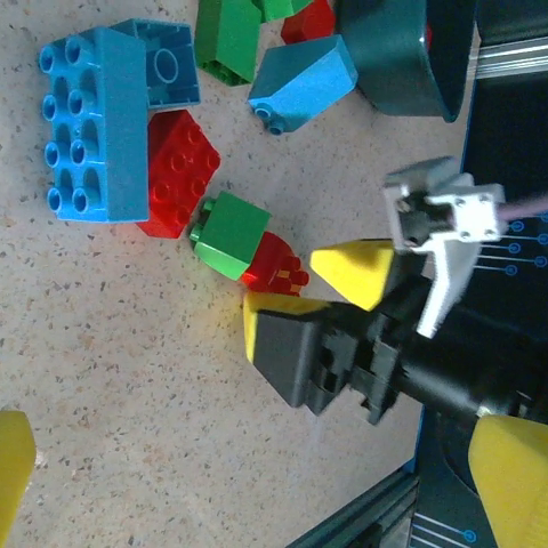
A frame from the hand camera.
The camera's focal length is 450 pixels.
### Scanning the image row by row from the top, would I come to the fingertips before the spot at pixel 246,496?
yes

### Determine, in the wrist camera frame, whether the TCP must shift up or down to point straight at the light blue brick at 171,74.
up

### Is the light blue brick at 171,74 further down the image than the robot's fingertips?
no

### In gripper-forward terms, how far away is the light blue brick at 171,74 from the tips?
approx. 13.0 cm

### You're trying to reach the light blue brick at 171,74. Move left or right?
left

